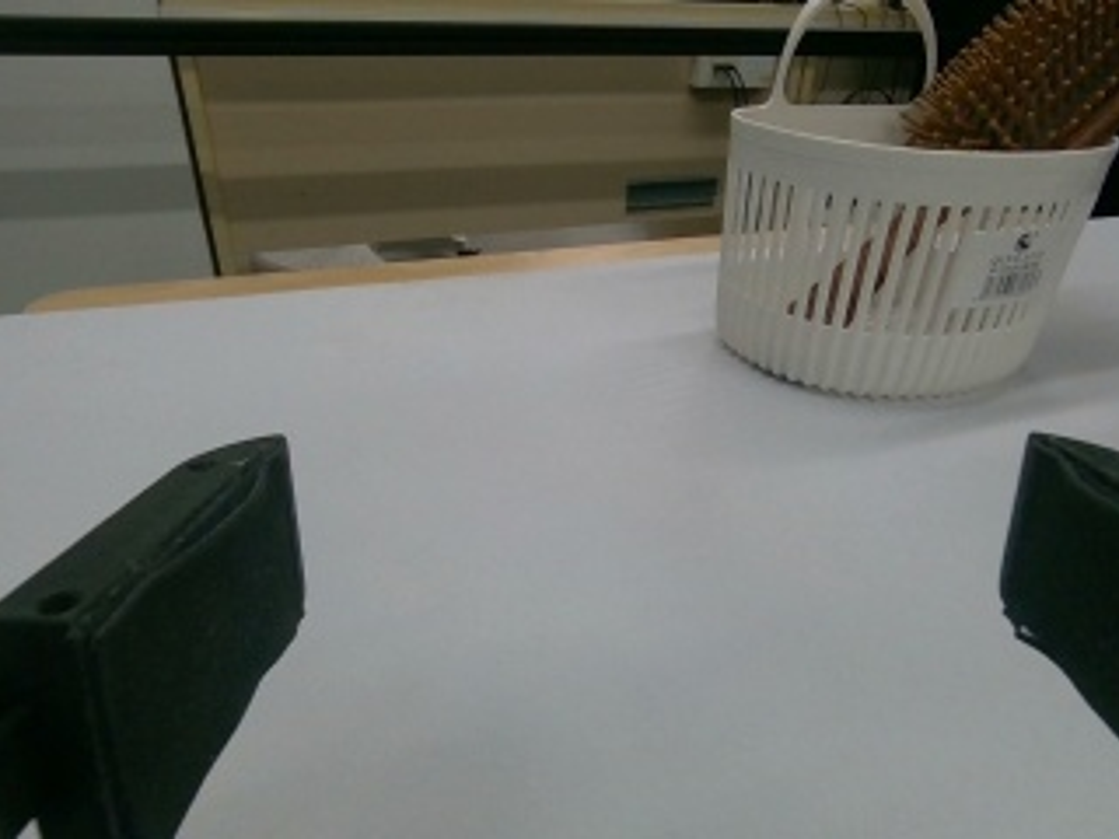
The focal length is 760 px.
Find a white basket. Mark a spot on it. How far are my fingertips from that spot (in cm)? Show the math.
Where the fingertips would meet: pixel (632, 469), depth ≈ 11.4 cm
White basket: pixel (896, 246), depth ≈ 28.0 cm
Forward = object depth − fingertip depth = 28.0 − 11.4 = 16.6 cm
Right of the fingertips ≈ 11.2 cm
Down from the fingertips ≈ -7.2 cm
Total distance = √(forward² + right² + down²) = √(16.6² + 11.2² + (-7.2)²) = 21.3 cm
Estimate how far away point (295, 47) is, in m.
0.965
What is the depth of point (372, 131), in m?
1.338
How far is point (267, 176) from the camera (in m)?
1.314
